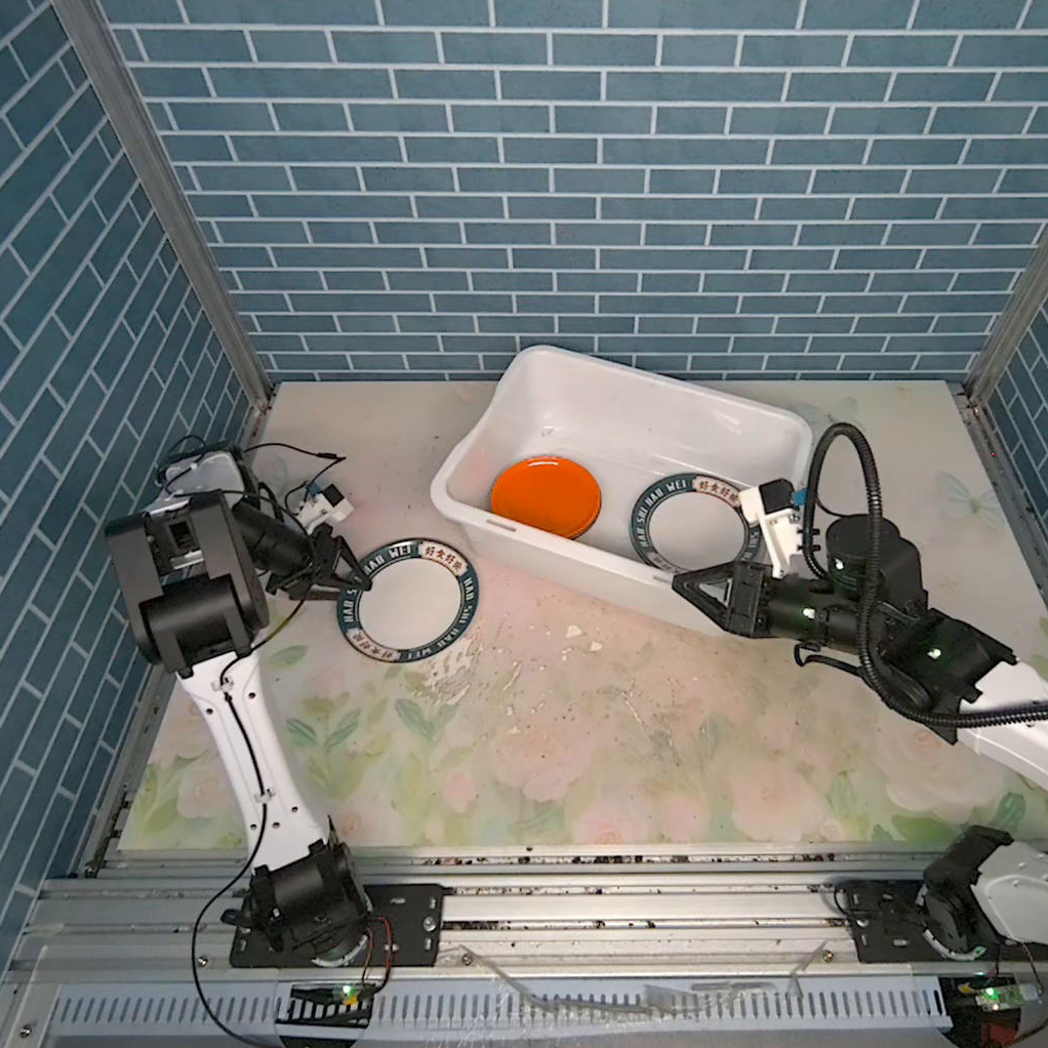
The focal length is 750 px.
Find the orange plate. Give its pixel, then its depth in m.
(558, 494), 1.063 m
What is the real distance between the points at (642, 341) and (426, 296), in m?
0.343
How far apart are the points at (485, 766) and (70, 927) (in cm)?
43.3
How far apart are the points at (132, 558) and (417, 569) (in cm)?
42.5
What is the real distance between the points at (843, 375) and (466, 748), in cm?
82.4
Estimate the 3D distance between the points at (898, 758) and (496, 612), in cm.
50.9
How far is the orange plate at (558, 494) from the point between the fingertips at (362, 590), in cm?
29.0
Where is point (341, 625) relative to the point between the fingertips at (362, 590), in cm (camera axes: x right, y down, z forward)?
-1.5, 3.8, -3.5
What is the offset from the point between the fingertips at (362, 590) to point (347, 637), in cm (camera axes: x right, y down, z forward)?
-0.7, 5.1, -4.1
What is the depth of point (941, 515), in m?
1.091
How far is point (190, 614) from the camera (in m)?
0.615
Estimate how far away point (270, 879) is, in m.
0.647
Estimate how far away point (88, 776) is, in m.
0.841
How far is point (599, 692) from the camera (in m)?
0.909
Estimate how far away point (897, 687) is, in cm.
57.5
